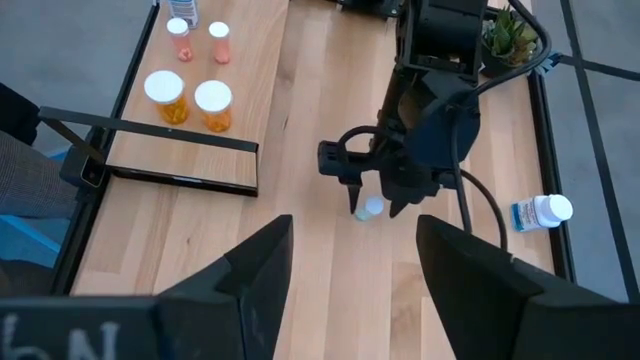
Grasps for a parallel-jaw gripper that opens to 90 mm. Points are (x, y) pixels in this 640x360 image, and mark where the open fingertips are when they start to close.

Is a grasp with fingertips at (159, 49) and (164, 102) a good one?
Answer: No

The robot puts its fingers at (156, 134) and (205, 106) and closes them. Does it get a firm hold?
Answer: No

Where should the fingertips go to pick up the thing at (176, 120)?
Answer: [[143, 106], [194, 92]]

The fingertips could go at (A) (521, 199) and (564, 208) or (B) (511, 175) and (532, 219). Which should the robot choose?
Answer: A

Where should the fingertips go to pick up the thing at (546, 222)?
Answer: [[534, 189], [553, 235]]

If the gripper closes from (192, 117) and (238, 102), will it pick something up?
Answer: Yes

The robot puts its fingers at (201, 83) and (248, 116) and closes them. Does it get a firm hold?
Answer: Yes

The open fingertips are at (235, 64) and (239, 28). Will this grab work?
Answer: No

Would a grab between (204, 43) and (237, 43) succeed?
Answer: Yes

